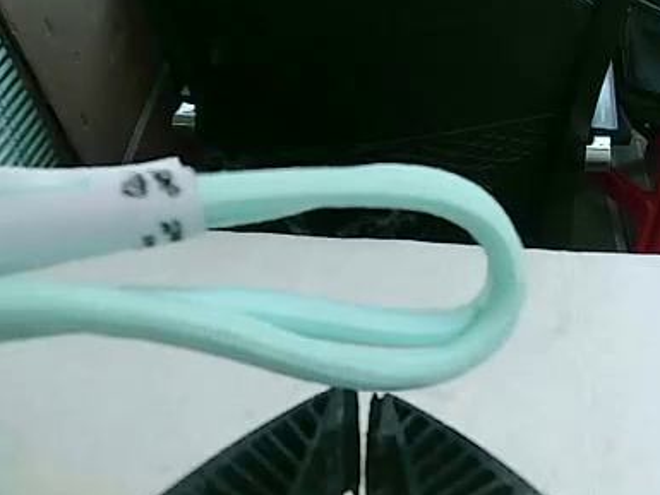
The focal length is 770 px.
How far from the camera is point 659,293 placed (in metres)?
0.54

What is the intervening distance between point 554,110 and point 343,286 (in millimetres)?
298

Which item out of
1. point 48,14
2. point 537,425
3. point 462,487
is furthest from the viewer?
point 48,14

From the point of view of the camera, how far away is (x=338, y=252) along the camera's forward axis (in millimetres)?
594

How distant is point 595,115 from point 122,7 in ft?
3.19

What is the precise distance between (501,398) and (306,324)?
1.262 ft

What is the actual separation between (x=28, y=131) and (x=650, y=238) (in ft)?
3.33

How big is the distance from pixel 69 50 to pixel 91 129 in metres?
0.13

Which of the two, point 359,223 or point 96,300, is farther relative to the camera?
point 359,223

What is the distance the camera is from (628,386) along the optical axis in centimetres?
48.1

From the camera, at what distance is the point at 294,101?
30.24 inches

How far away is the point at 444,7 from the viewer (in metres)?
0.64

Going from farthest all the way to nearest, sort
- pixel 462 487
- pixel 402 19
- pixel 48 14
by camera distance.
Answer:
pixel 48 14 → pixel 402 19 → pixel 462 487

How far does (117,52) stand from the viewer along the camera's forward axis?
1.41 metres

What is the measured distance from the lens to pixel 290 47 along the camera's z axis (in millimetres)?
712

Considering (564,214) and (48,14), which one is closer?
(564,214)

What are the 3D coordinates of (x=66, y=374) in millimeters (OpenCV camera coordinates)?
(-174, 85, 528)

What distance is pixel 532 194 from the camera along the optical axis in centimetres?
79.0

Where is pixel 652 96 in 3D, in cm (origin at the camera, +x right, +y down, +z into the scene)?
(48.0, -22.6, 113.0)

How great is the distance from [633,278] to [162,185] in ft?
1.65

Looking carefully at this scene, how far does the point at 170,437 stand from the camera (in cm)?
48.2

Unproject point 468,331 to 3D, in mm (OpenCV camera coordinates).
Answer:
(23, 14, 125)
